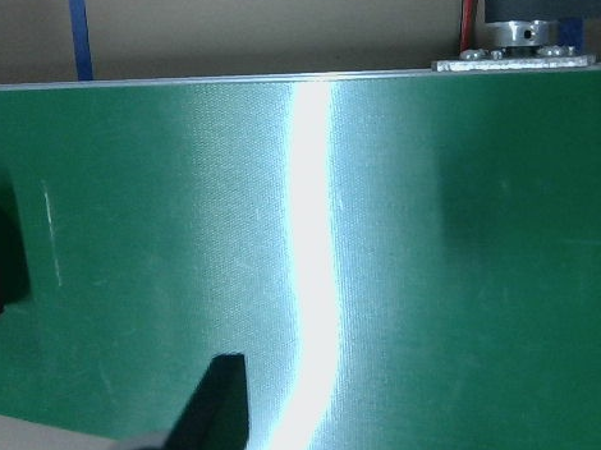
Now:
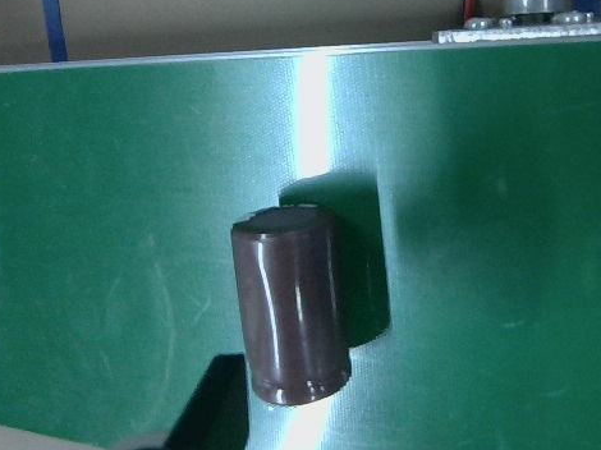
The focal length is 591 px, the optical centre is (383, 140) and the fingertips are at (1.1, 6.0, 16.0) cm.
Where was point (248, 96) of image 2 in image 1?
[259, 117]
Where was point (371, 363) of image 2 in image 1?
[369, 353]
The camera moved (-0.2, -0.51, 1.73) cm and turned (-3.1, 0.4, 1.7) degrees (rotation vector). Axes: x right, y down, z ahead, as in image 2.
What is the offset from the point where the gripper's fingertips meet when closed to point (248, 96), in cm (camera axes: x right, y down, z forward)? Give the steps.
Match in image 1: (259, 117)
Lens distortion: small, but the shift is too small to rely on once the turn is undone
Depth ≈ 18.6 cm
Right of the camera = (x - centre x) * depth / focal length = (248 - 383) * 18.6 / 591 = -4.2 cm
Down from the camera = (y - centre y) * depth / focal length = (96 - 140) * 18.6 / 591 = -1.4 cm
From the fingertips = (right, down, depth) - fingertips = (-4.2, -1.4, 18.6) - (1.1, 6.0, 16.0) = (-5.3, -7.4, 2.6) cm
Between the fingers? no
